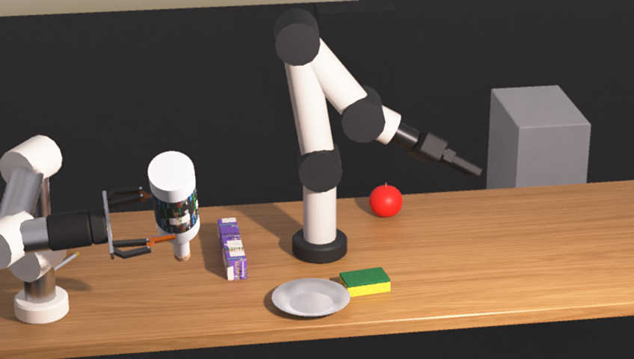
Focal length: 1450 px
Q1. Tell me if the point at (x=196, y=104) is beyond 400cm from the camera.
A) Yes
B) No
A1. A

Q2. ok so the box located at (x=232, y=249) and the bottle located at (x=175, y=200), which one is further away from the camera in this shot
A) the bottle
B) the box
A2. B

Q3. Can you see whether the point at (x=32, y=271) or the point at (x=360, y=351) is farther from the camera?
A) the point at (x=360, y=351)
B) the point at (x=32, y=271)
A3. A

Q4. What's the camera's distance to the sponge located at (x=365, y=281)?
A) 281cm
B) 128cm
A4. A

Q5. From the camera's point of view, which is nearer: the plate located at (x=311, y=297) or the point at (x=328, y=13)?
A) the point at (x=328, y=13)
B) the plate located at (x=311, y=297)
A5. B

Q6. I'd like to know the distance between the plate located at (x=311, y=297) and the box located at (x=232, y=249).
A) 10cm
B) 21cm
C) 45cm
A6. B

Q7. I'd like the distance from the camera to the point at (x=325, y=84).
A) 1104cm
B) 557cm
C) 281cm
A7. C

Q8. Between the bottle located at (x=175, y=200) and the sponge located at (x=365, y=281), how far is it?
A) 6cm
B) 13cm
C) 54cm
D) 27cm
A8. C

